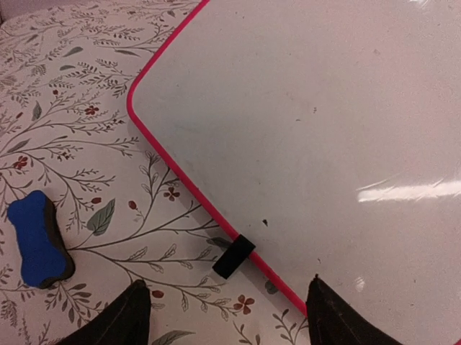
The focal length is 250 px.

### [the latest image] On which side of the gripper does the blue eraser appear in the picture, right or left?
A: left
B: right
A

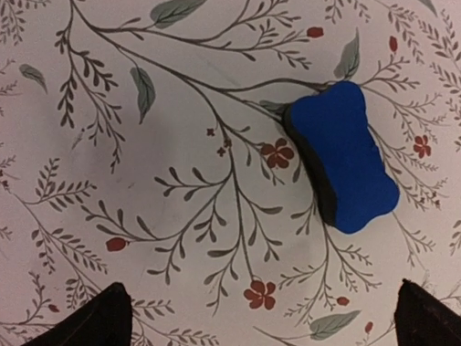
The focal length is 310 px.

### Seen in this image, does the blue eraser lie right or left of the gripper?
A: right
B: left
A

